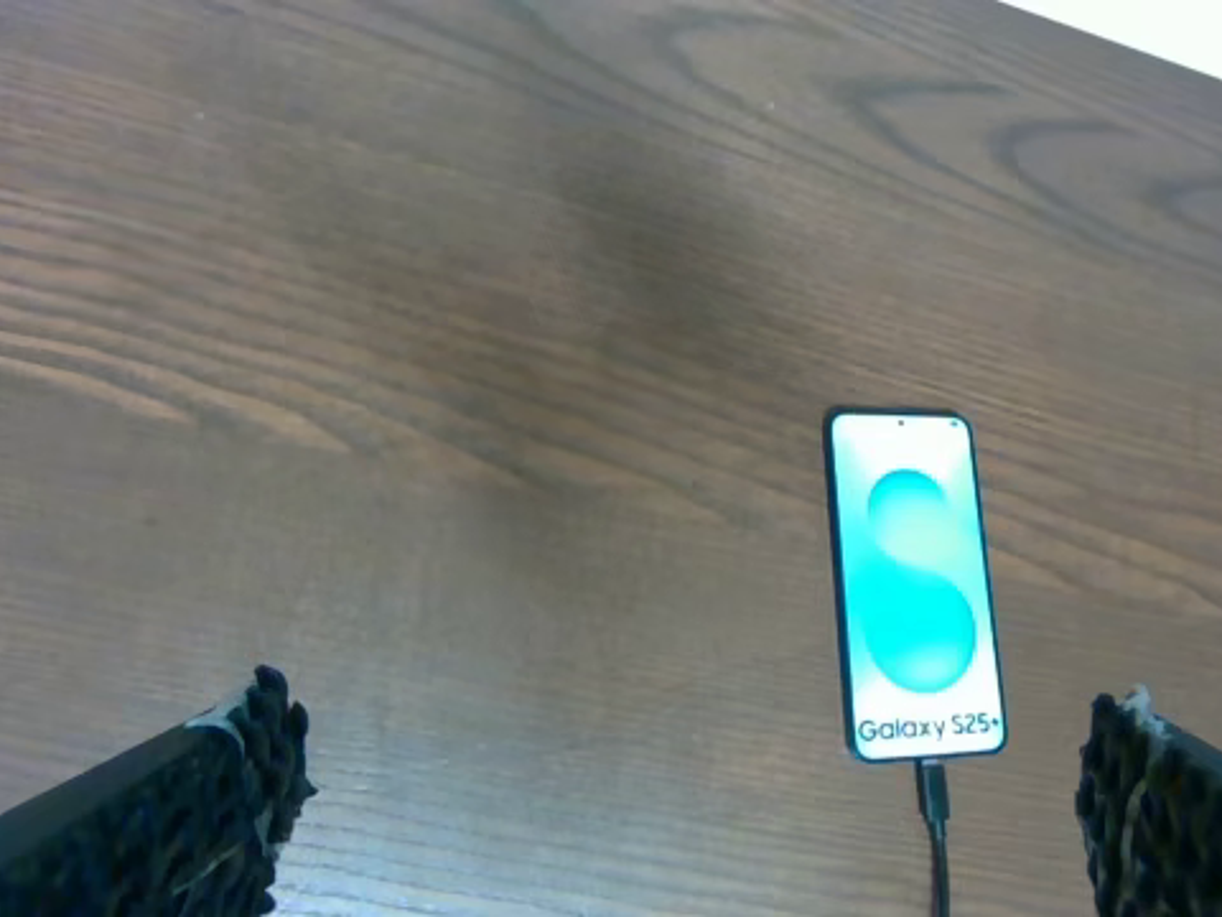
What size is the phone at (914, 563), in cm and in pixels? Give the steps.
True span ≈ 15.8 cm
Opposite edges: (903, 411), (928, 756)
Span in pixels = √((928 - 903)² + (756 - 411)²) = 346 px
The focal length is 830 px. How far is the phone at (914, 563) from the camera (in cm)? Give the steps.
Depth = focal length × true span / span in pixels = 830 × 15.8 / 346 = 37.9 cm
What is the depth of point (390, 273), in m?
0.362
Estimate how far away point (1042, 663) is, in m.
0.395
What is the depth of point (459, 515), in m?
0.343
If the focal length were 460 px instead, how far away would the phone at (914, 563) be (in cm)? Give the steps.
Depth = focal length × true span / span in pixels = 460 × 15.8 / 346 = 21.0 cm
